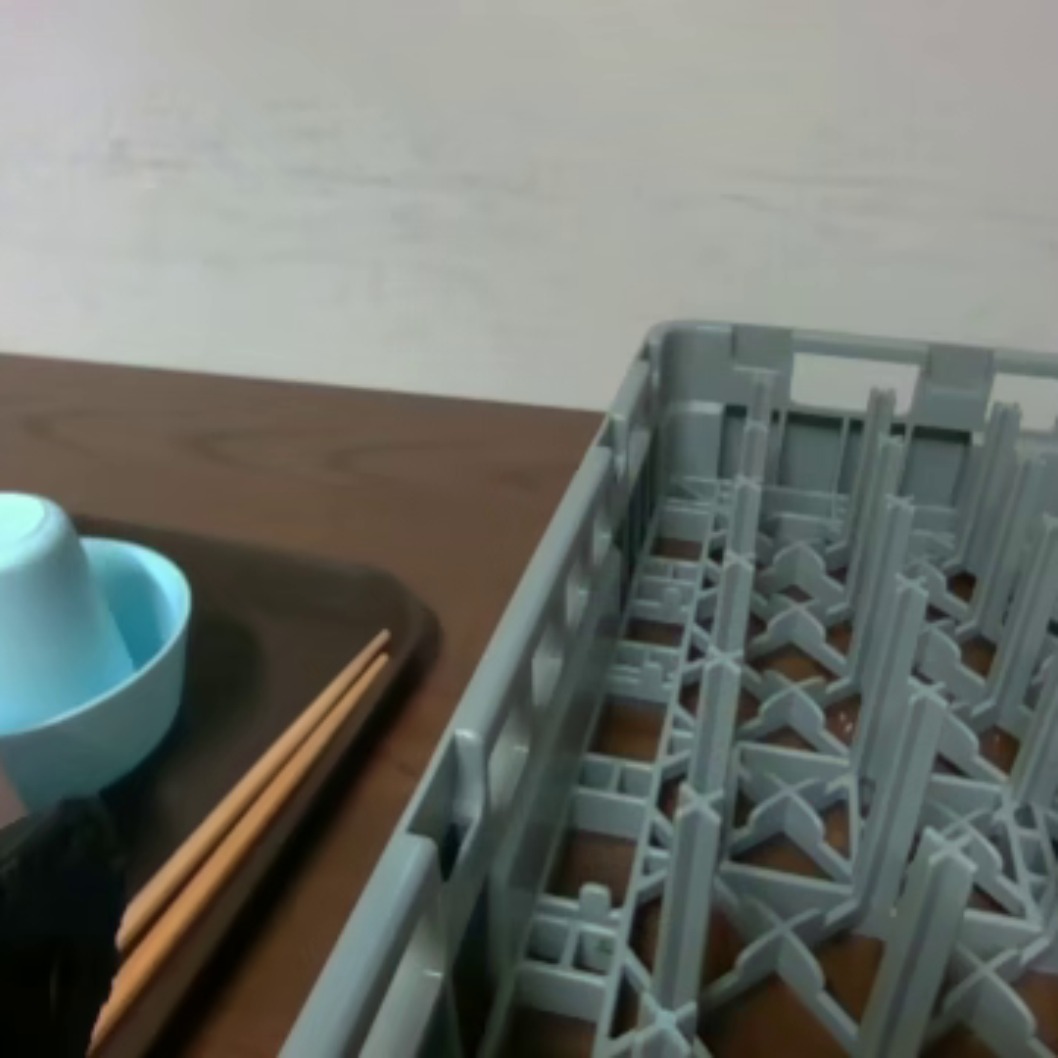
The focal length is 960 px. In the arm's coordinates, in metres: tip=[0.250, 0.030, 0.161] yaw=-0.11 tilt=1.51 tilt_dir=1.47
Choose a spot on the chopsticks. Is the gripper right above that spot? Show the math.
Chopsticks: pixel (242, 839)
Spot straight below the gripper: below the picture
Offset right in the picture ≈ -0.101 m
Offset up in the picture ≈ 0.143 m
Picture right, in the arm's axes = (cos(yaw), sin(yaw)) = (cos(-0.11), sin(-0.11)) = (0.994, -0.110)
Picture up, in the arm's axes = (-sin(yaw), cos(yaw)) = (0.110, 0.994)
Move = offset right × picture right + offset up × picture up = -0.101 × (0.994, -0.110) + 0.143 × (0.110, 0.994) = (-0.085, 0.153) m
Goal = tip + move = (0.250, 0.030) + (-0.085, 0.153) = (0.165, 0.183) m
Distance to move = √((-0.085)² + 0.153²) = 0.175 m
Lined up (within 0.02 m)? 0.175 ≥ 0.02, so no
